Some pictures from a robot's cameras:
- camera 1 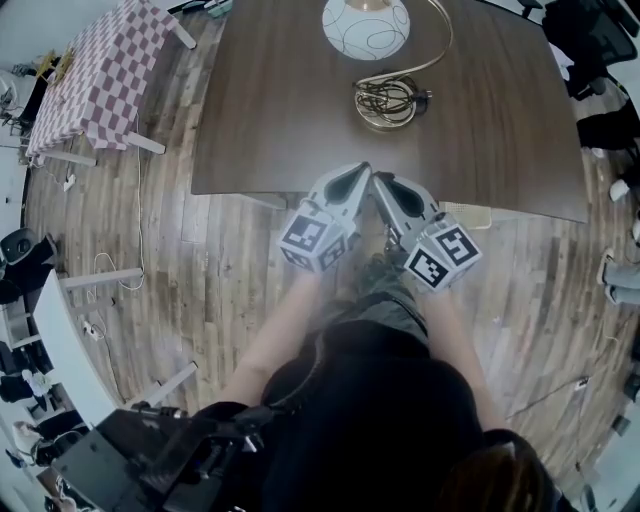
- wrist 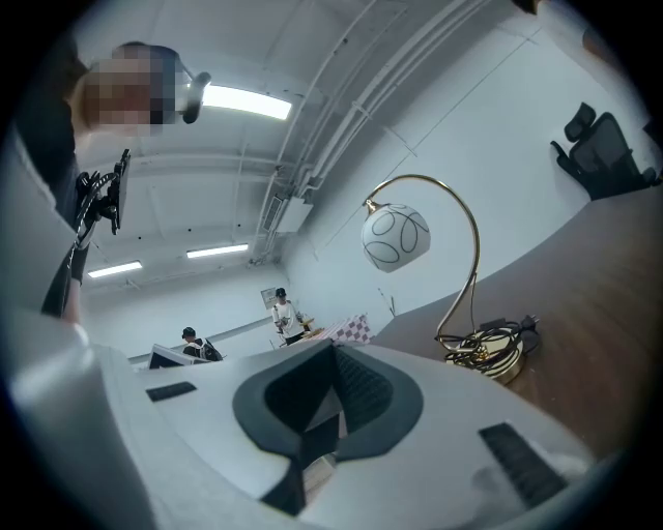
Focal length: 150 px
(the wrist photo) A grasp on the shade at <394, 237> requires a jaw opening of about 4.2 inches.
